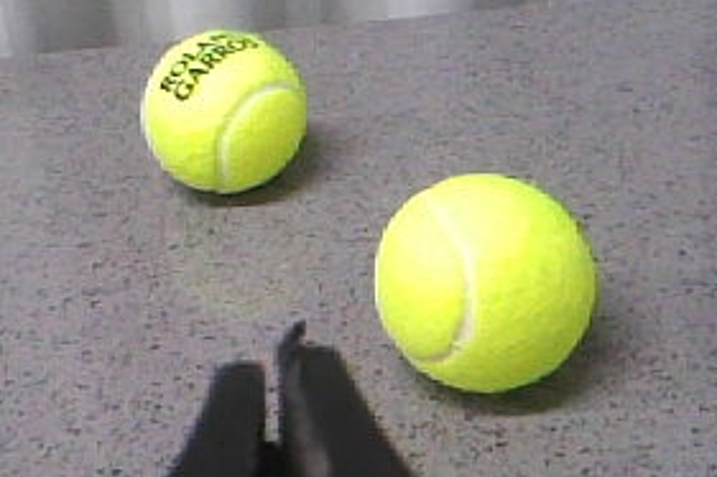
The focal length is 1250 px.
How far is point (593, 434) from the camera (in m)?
0.371
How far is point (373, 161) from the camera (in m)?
0.536
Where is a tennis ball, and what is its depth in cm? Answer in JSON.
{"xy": [483, 269], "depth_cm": 36.3}
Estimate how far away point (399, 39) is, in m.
0.655
